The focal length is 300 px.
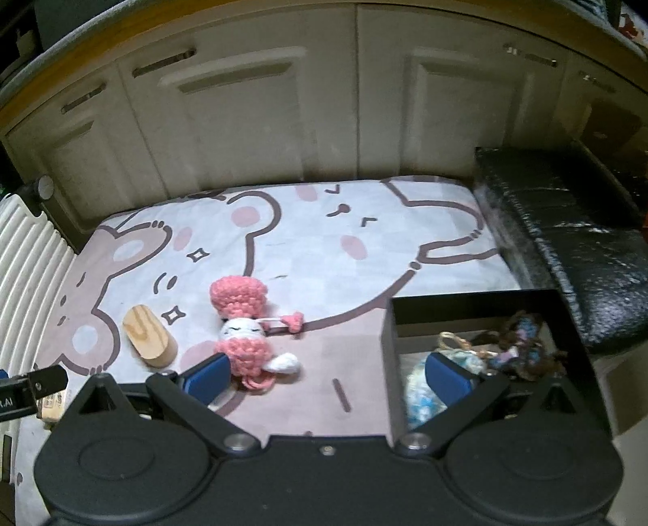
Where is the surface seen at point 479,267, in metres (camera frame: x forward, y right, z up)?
(0.362, 0.195, 0.018)

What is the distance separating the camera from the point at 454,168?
469 millimetres

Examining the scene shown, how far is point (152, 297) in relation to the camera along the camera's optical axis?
0.36 meters

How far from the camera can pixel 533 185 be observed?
342 mm

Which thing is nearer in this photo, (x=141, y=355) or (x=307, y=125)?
(x=141, y=355)

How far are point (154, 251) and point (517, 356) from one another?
19.32 inches

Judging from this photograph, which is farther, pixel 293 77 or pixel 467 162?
pixel 467 162

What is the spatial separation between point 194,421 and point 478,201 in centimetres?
49.4

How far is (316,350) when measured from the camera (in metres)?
0.30

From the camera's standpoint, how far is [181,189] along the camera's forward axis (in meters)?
0.48

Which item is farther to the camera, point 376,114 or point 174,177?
point 174,177

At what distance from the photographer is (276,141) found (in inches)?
16.86

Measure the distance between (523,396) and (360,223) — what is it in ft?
1.20

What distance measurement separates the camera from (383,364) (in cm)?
28.9

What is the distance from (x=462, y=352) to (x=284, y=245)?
0.26 metres

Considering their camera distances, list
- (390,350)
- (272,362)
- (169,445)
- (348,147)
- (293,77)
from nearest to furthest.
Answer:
(169,445), (390,350), (272,362), (293,77), (348,147)

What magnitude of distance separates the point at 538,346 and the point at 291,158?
0.43 metres

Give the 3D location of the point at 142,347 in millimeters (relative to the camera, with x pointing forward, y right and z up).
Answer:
(286, -211, -75)

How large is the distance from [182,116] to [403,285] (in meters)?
0.41

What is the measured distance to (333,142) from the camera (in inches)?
17.10

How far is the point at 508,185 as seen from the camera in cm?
35.2

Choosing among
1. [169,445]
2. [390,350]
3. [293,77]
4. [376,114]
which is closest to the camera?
[169,445]

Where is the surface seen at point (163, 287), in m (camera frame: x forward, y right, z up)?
(0.365, -0.227, -0.009)
